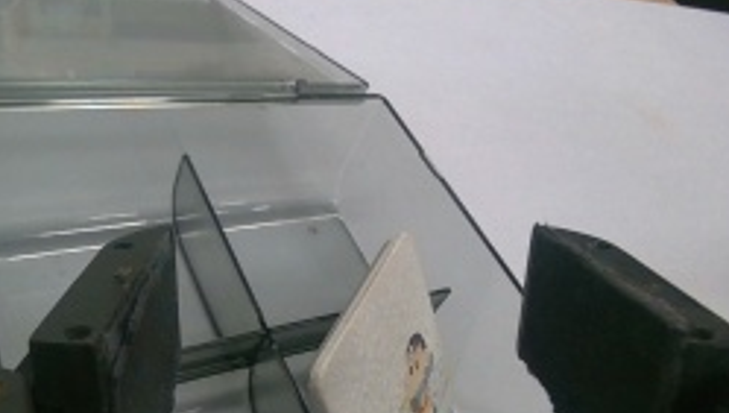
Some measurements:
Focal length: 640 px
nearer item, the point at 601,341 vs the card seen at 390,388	The point at 601,341
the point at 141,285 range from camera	3.2in
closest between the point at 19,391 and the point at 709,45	The point at 19,391
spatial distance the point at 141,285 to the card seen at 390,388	3.0in
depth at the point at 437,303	7.2in
